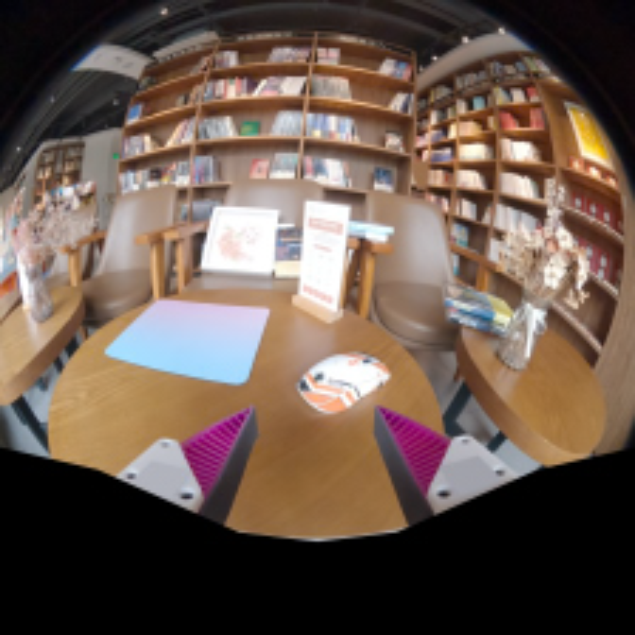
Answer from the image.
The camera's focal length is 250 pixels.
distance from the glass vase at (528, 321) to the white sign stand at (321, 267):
16.2 inches
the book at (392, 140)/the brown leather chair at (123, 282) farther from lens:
The book
